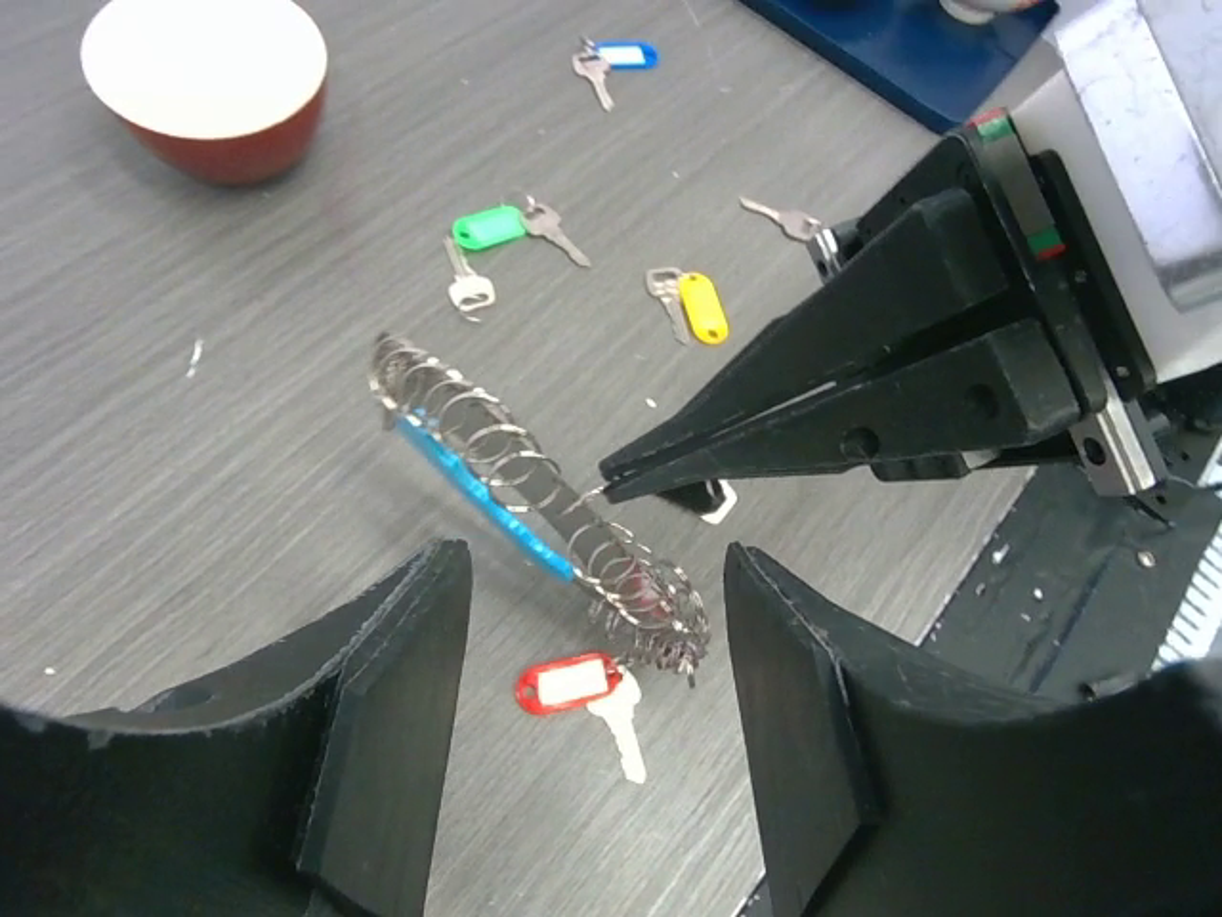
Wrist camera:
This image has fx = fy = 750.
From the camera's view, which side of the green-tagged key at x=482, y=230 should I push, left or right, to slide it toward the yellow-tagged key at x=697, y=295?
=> Left
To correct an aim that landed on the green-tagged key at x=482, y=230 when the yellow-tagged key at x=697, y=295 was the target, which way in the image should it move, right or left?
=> Right
